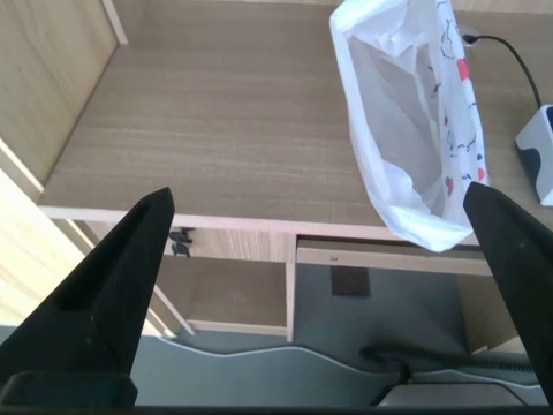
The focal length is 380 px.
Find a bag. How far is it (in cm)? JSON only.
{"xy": [415, 127], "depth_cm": 51.1}
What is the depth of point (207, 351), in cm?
105.9
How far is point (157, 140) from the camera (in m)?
0.515
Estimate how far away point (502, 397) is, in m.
0.992
